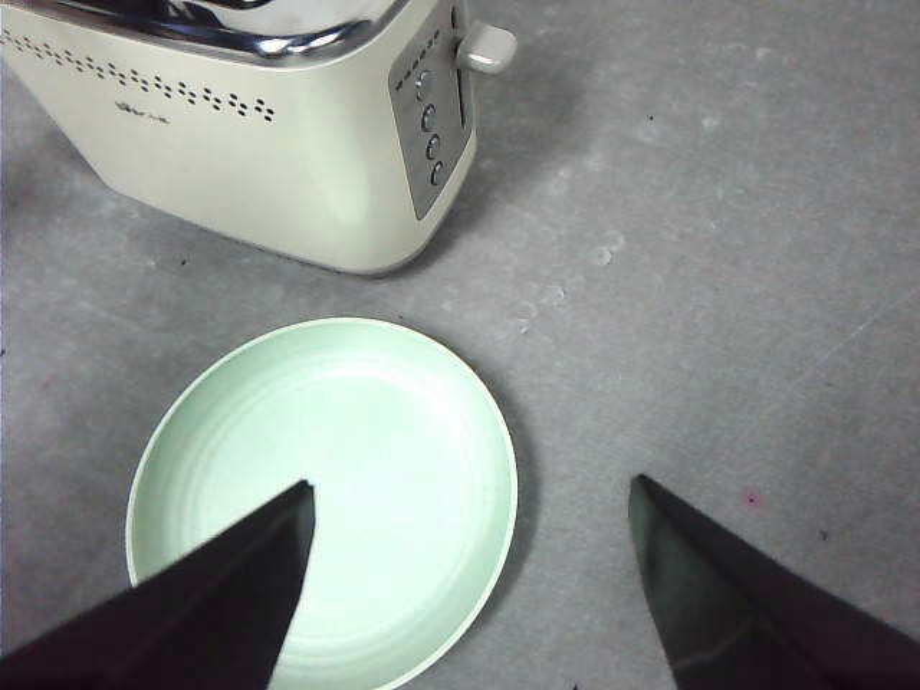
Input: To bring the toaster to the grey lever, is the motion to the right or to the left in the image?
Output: right
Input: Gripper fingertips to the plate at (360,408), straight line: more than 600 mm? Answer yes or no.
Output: no
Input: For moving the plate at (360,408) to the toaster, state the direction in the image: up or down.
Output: up
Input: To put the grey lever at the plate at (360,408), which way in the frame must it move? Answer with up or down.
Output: down
